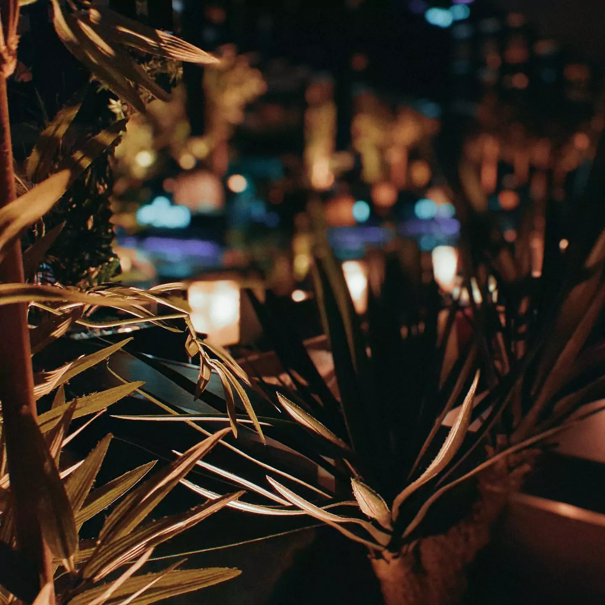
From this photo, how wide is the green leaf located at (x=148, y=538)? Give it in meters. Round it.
I'd say 0.03 m.
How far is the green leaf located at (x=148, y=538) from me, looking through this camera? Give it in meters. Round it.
The depth is 1.09 m.
